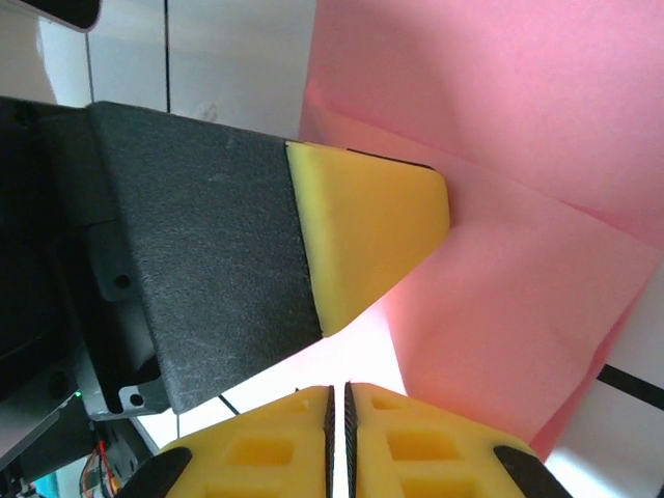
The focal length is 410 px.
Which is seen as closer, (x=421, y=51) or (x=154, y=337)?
(x=154, y=337)

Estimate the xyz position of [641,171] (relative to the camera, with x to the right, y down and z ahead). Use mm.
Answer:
(53, -14, 70)

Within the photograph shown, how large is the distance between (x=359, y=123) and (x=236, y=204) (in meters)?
0.055

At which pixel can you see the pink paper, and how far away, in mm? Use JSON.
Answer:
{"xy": [498, 156], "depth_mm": 86}

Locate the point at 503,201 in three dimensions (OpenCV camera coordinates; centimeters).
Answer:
(3.7, -1.1, 8.7)

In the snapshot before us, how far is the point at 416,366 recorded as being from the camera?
112 mm

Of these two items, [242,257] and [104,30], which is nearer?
[242,257]

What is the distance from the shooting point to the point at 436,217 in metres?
0.090

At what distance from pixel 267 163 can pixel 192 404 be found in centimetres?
4.7

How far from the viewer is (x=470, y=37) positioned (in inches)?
3.37

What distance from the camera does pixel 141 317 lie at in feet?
0.279

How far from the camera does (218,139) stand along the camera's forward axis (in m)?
0.066

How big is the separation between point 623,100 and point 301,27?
85mm

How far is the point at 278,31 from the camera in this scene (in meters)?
0.124

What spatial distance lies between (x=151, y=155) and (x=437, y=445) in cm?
6.8

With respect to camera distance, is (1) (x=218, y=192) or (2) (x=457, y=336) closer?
(1) (x=218, y=192)

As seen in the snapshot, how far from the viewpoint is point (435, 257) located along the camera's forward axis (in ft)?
0.334

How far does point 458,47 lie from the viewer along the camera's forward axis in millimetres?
88
